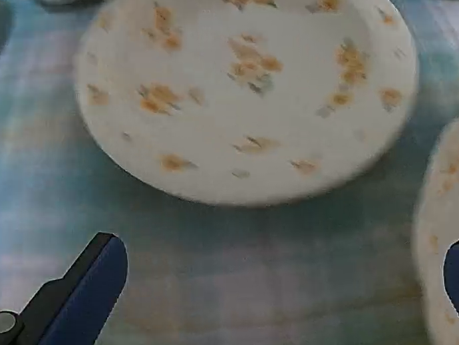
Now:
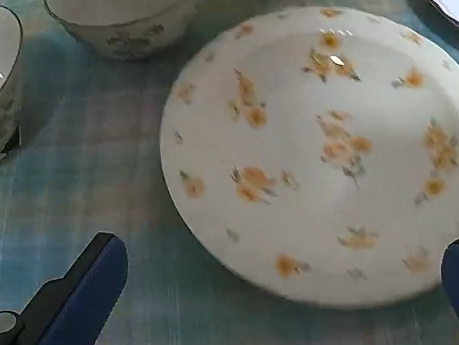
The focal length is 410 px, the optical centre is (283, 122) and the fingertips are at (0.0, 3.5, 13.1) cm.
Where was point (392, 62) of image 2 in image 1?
out of view
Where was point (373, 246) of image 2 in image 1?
[268, 152]
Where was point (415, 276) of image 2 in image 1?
[304, 178]
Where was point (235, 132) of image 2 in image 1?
[148, 55]
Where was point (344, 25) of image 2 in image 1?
out of view
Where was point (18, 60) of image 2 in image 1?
out of view
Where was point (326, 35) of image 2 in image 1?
out of view
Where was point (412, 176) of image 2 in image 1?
[319, 90]
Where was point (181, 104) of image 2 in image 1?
[101, 33]
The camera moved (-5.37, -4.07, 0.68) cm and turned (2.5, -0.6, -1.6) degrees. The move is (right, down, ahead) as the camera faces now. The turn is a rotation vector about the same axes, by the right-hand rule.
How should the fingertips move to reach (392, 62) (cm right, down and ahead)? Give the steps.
Match in image 1: out of view, so can't triangulate
Depth: about 28.1 cm
Right of the camera: about 7.8 cm
Down from the camera: about -4.2 cm
Offset = (right, down, depth) - fingertips = (7.8, -4.2, 28.1) - (0.0, 3.5, 13.1) = (7.8, -7.7, 15.0) cm
Between the fingers? no
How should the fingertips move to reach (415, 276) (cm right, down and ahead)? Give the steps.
Match in image 1: (304, 178)
Lens distortion: too large to triangulate
Depth: about 18.5 cm
Right of the camera: about 6.5 cm
Down from the camera: about 7.6 cm
Offset = (right, down, depth) - fingertips = (6.5, 7.6, 18.5) - (0.0, 3.5, 13.1) = (6.5, 4.1, 5.4) cm
Between the fingers? no
